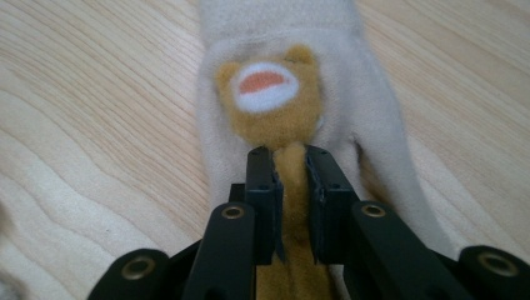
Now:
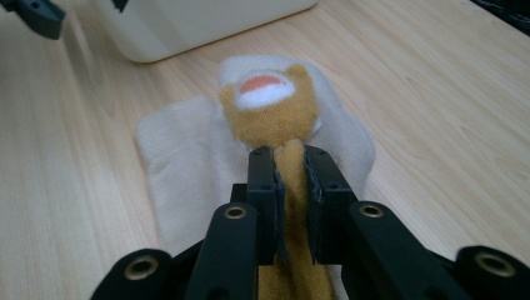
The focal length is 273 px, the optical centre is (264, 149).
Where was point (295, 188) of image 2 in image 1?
moved
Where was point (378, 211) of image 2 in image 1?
on the gripper
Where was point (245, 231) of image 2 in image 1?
on the gripper
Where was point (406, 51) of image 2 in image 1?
out of view
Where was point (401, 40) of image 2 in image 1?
out of view
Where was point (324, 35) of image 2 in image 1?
out of view
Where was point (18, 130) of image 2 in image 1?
out of view
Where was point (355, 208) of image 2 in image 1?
on the gripper
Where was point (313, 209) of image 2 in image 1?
on the gripper
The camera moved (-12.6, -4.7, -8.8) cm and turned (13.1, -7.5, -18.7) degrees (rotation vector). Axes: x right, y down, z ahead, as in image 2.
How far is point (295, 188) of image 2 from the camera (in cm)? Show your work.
Match in image 1: it moved, so can't triangulate
Estimated depth ≈ 9.0 cm
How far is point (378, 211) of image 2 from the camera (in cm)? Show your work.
Match in image 1: it moves with the camera, so can't triangulate
Estimated depth ≈ 6.8 cm
